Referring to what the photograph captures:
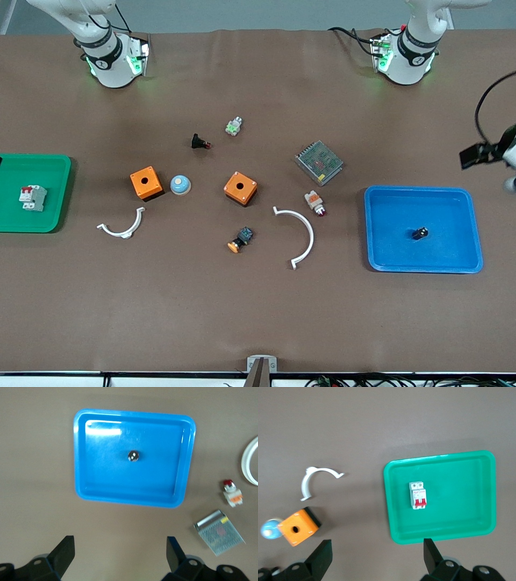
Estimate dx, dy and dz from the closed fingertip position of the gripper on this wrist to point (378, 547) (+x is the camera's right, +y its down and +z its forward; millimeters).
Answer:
(-20, 149, 356)

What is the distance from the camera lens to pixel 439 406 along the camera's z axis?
452 millimetres

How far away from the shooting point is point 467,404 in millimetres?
452

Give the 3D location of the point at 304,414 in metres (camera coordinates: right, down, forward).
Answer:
(-0.245, -0.204, 0.452)

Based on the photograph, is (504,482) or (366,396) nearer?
(366,396)

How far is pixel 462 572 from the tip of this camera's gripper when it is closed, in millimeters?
86

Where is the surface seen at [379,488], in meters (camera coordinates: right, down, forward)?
(-0.026, 0.011, 0.489)

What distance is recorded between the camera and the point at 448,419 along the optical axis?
45.9 cm

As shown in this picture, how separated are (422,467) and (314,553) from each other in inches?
16.04

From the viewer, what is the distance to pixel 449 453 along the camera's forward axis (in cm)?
45.9

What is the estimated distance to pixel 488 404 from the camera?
0.45 metres

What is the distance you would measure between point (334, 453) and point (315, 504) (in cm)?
17.3

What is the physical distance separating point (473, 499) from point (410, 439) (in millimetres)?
277

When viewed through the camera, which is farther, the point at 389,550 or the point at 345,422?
the point at 389,550

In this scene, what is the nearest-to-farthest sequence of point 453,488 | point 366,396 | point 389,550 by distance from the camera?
point 366,396 < point 453,488 < point 389,550

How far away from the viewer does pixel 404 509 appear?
0.50 meters

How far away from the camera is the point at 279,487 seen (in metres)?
0.48

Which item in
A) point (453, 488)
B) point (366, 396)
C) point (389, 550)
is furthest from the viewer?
point (389, 550)

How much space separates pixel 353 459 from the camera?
1.555 ft

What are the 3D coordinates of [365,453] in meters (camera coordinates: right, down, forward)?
(-0.067, -0.093, 0.472)

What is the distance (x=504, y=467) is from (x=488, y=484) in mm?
81

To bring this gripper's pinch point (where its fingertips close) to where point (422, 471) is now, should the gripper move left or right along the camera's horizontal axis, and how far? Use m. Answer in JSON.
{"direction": "right", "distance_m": 0.117}

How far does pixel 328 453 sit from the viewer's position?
0.47 metres

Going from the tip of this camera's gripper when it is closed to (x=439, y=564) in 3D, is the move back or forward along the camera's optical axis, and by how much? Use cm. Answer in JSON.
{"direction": "back", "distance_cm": 5.8}

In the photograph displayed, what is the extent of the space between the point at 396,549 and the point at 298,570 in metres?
0.46

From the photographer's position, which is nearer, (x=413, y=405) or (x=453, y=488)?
(x=413, y=405)

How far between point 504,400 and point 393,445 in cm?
34.8
